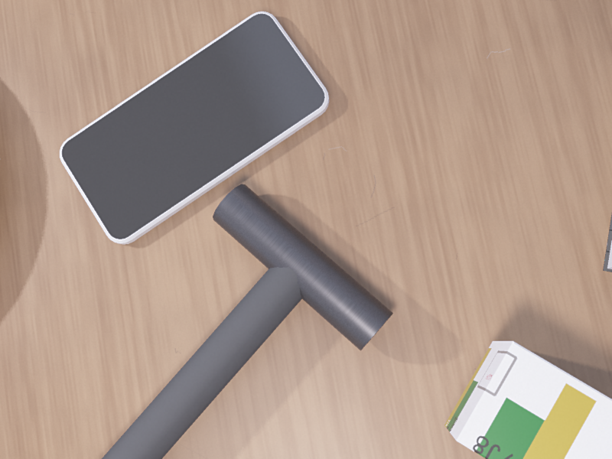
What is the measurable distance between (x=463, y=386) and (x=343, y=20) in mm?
224

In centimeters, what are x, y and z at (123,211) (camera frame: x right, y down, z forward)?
(-10.6, -1.0, 42.7)

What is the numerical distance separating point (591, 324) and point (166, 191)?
0.817 feet

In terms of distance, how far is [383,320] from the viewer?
387mm

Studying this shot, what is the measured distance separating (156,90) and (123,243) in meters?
0.093

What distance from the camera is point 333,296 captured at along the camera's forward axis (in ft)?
1.278

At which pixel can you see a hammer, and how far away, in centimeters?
(252,320), 39.3 centimeters

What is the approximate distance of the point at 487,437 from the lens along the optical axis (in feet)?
1.101

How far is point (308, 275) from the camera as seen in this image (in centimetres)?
39.3

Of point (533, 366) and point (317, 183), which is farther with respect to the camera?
point (317, 183)

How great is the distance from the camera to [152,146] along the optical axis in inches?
16.97

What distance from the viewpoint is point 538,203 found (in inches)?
16.24

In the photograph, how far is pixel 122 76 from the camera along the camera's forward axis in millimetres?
448

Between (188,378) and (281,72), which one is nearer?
(188,378)

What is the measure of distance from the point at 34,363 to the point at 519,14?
0.348m

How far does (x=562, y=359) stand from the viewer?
39.9 centimetres

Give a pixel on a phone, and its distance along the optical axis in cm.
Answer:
(193, 127), 43.0 cm

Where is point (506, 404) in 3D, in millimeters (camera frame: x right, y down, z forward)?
(92, 80, 337)

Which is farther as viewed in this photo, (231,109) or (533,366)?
(231,109)
